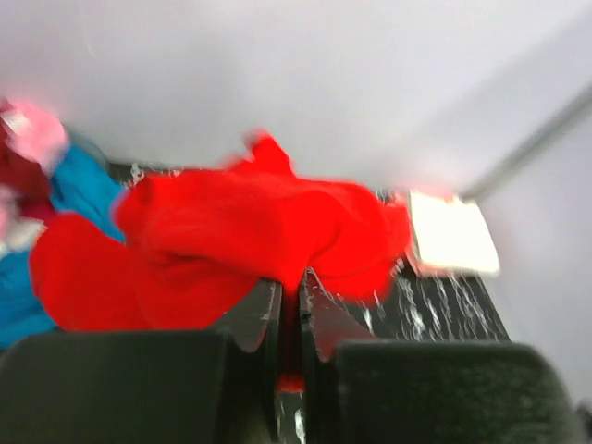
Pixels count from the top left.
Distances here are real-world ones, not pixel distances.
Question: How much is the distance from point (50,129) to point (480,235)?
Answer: 95.2 cm.

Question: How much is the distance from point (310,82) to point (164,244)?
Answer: 56.2 cm.

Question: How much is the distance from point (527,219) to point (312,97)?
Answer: 63.3 cm.

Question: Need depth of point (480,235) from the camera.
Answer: 91.9 cm.

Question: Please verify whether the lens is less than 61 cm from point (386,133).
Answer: No.

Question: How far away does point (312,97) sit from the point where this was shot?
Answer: 66.8 cm.

